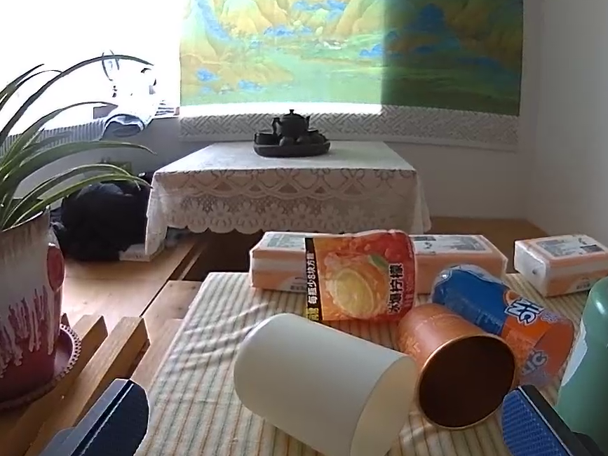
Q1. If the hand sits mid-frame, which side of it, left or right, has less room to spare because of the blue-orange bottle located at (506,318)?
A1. right

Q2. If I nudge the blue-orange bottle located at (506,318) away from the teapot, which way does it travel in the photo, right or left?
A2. right

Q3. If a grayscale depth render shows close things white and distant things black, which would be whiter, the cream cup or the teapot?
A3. the cream cup

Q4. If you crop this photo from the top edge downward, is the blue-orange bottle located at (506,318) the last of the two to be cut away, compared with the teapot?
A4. yes

